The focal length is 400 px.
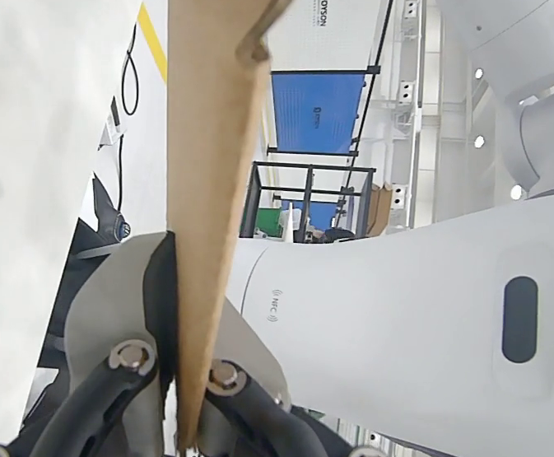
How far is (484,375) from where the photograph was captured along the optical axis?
13.60 inches

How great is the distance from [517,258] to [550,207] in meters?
0.061

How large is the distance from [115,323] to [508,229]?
38.7 centimetres

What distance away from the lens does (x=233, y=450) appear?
8.4cm

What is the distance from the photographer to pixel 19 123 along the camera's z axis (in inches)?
11.10

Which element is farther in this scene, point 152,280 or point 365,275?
point 365,275

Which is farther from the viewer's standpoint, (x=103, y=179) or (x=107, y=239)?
(x=103, y=179)

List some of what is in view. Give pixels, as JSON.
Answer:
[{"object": "thin cardboard sheet", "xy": [207, 158]}]

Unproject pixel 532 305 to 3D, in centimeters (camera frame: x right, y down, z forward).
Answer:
(19.9, 6.2, 34.8)

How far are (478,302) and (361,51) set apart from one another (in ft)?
12.100

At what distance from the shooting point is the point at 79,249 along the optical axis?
776 mm

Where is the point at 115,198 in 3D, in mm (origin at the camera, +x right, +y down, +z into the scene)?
(-671, -132, 1589)

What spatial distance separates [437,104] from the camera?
508.9 cm

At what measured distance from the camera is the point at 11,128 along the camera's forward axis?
0.901 ft

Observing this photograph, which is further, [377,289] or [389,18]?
[389,18]

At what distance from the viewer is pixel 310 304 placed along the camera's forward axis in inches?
17.78

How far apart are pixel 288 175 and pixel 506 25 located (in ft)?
10.493

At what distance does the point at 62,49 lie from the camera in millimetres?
335
